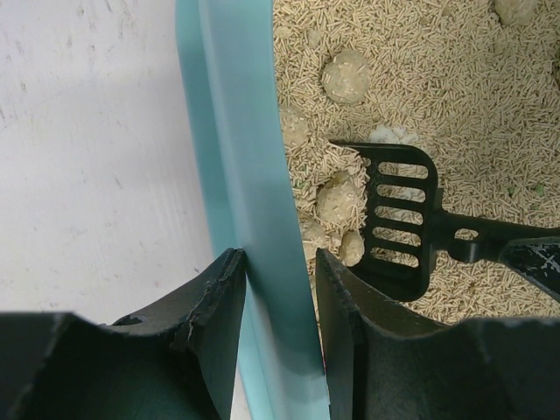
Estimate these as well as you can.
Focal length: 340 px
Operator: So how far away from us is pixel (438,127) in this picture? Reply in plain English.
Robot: Close to 24.8 cm.
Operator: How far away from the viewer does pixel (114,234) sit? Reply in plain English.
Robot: 26.9 cm, roughly.
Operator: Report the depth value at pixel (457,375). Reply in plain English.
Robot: Pixel (457,375) sits about 3.6 cm away.
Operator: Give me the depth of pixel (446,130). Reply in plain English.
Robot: I'd estimate 24.9 cm.
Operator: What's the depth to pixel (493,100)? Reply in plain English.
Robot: Somewhere near 24.5 cm.
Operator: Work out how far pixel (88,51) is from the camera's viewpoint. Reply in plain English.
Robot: Pixel (88,51) sits about 24.3 cm away.
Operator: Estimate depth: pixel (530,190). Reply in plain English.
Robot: The depth is 25.4 cm.
